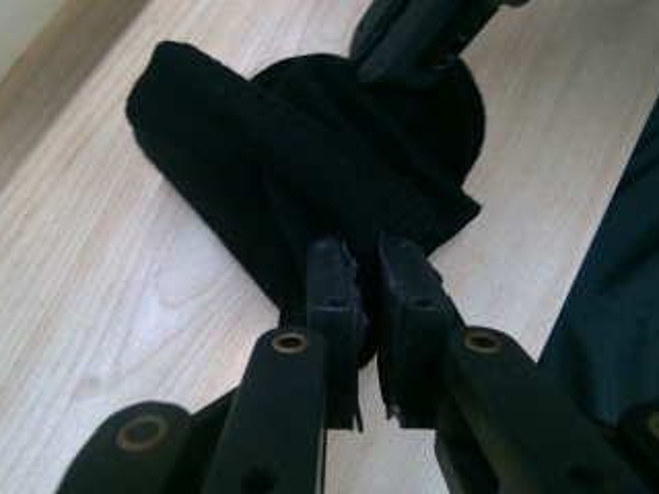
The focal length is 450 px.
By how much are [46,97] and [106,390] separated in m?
0.107

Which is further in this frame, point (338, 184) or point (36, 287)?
point (36, 287)

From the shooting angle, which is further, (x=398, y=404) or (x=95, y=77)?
(x=95, y=77)

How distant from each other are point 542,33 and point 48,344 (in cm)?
22.6

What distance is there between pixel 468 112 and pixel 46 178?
0.476 ft

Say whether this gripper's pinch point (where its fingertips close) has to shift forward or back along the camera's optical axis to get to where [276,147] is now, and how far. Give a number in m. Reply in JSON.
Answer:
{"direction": "back", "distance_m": 0.021}

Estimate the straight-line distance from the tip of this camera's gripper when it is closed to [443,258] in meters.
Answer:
0.066

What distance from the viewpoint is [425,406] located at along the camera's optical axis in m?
0.078

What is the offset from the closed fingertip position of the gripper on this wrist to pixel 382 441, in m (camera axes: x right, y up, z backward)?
(0.012, -0.060, -0.041)

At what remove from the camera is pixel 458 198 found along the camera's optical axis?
0.466ft

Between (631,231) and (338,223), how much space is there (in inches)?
8.67

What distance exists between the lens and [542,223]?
0.176 meters

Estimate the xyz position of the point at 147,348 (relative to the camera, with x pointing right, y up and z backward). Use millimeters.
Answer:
(-62, -35, -150)

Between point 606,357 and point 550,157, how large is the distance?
108mm

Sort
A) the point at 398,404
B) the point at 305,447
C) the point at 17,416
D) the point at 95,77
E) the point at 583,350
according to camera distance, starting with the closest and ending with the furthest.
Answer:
the point at 305,447 < the point at 398,404 < the point at 17,416 < the point at 95,77 < the point at 583,350

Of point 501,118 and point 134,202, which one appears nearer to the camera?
point 134,202

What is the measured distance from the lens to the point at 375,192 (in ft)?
0.314

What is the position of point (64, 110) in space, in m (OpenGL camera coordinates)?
(-0.096, 0.050, -0.159)

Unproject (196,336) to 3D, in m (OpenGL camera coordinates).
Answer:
(-0.046, -0.031, -0.153)

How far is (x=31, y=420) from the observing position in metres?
0.143

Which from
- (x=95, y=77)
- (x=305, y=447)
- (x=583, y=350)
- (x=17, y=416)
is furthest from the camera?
(x=583, y=350)

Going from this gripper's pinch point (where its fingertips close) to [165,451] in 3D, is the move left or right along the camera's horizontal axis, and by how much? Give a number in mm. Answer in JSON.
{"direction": "left", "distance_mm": 25}

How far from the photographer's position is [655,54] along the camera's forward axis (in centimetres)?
19.6

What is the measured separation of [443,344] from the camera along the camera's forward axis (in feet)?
0.239

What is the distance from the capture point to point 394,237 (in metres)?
0.095

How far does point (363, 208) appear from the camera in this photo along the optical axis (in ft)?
0.305

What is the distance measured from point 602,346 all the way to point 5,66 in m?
0.279
